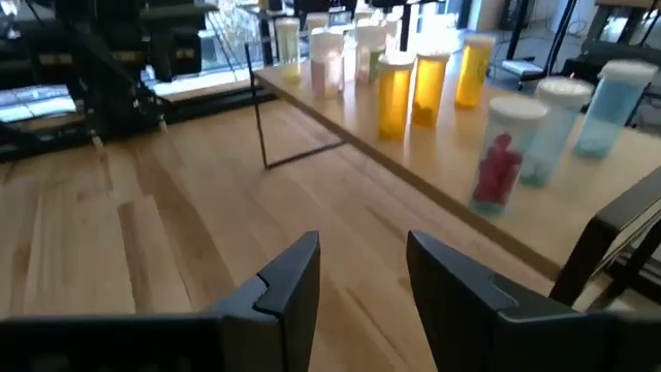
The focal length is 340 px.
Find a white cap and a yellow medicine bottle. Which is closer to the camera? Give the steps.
White cap: pixel (565, 92), depth ≈ 18.0 cm
Yellow medicine bottle: pixel (396, 61), depth ≈ 23.0 cm
Comparison: 18.0 < 23.0
Closer: white cap
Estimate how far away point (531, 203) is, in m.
0.20
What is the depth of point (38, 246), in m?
0.37
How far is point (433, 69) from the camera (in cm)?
25.3
